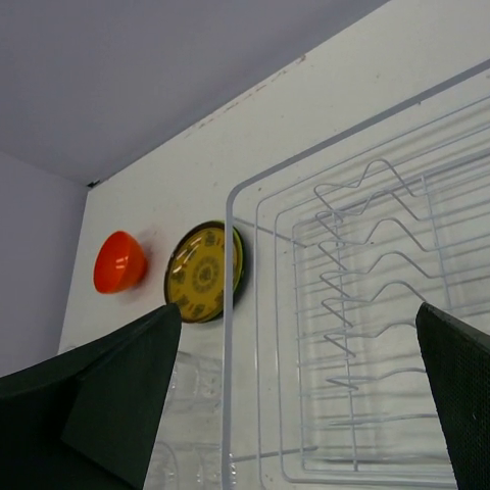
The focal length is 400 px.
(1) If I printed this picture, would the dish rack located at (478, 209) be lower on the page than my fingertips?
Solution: no
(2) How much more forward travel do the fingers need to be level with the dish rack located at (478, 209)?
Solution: 19.5 centimeters
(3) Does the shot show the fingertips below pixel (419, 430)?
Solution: no
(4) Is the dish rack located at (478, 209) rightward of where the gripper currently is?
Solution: yes
